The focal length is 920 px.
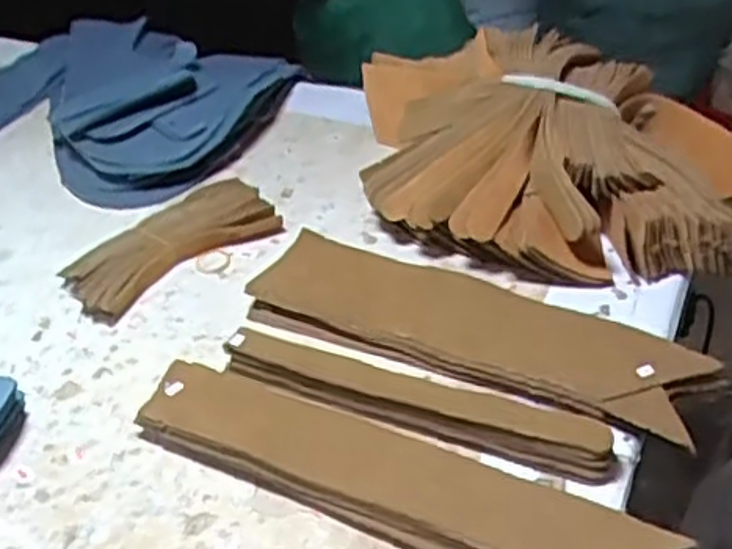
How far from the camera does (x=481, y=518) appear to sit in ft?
1.213

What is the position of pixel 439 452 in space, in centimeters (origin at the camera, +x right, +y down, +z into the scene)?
(3.2, 7.7, 39.9)

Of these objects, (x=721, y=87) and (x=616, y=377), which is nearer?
(x=616, y=377)

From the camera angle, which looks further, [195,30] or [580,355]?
[195,30]

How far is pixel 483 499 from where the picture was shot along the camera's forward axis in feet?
1.242

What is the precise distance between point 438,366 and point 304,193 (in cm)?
19.6

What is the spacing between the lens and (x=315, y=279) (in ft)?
1.658

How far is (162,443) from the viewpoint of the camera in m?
0.443

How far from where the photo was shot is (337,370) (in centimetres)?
44.9

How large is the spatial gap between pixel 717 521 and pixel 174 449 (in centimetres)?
37.5

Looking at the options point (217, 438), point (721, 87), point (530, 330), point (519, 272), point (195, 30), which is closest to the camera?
point (217, 438)

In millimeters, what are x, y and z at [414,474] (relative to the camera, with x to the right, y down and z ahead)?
(21, 85, 390)

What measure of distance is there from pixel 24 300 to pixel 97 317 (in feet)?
0.174

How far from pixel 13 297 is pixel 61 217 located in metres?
0.085

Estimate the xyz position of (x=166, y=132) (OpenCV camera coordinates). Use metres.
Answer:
(-0.130, -0.093, 0.605)

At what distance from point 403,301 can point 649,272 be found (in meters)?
0.141

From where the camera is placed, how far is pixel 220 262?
0.554 metres

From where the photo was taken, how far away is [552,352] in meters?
0.447

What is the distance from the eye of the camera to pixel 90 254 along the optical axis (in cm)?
54.1

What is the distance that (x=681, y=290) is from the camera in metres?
0.508

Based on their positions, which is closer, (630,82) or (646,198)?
(646,198)

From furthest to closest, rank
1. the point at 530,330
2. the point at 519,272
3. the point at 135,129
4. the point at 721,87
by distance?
the point at 721,87 > the point at 135,129 > the point at 519,272 > the point at 530,330

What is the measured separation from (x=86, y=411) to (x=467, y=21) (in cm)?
184.8
